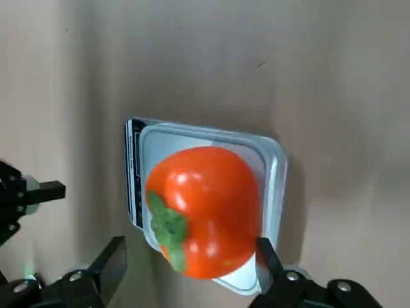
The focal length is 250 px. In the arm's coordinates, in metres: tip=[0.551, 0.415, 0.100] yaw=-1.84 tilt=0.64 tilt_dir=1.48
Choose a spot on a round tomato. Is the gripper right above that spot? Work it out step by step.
Round tomato: pixel (205, 206)
Where the gripper would land: (192, 242)
Gap right in the picture: about 0.006 m
Gap up in the picture: about 0.024 m
Picture right, in the arm's axes = (cos(yaw), sin(yaw)) = (cos(-1.84), sin(-1.84)) = (-0.266, -0.964)
Picture up, in the arm's axes = (-sin(yaw), cos(yaw)) = (0.964, -0.266)
Move = gap right * picture right + gap up * picture up = 0.006 * (-0.266, -0.964) + 0.024 * (0.964, -0.266) = (0.022, -0.012) m
New position = tip + move = (0.551, 0.415) + (0.022, -0.012) = (0.573, 0.403) m
Length of the move = sqrt(0.022^2 + (-0.012)^2) = 0.025 m
Lined up (within 0.02 m)? 0.025 >= 0.02, so no
